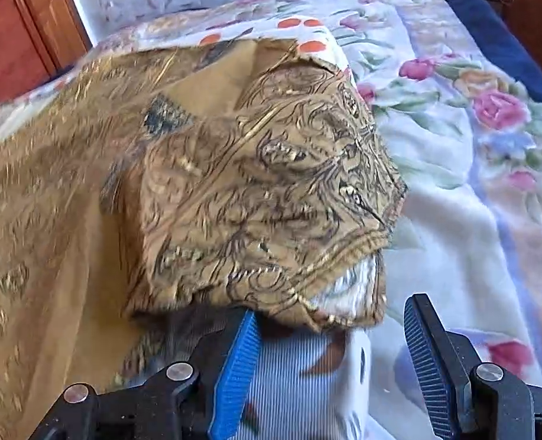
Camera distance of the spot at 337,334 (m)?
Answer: Approximately 0.126m.
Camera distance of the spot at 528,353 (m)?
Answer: Approximately 0.283m.
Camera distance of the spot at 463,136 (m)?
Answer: Approximately 0.490m.
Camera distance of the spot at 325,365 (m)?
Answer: Approximately 0.120m.
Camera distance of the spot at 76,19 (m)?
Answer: Approximately 1.790m.
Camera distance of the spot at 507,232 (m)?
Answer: Approximately 0.371m.
